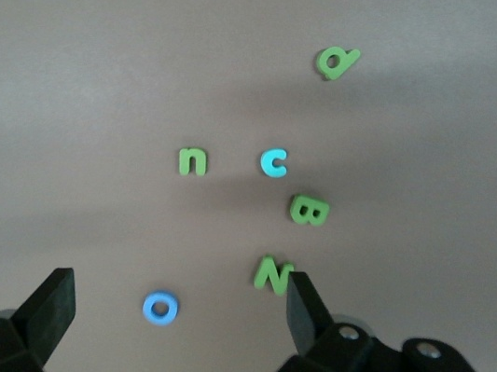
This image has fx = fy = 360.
**Where does the green letters at pixel [310, 209] sit laterally compared with the fingertips (millimeters)? A rough figure will do.**
105 to the right

**Find the depth of the green letters at pixel [310, 209]. In millimeters, please. A rough figure will do. Just the number.**
322

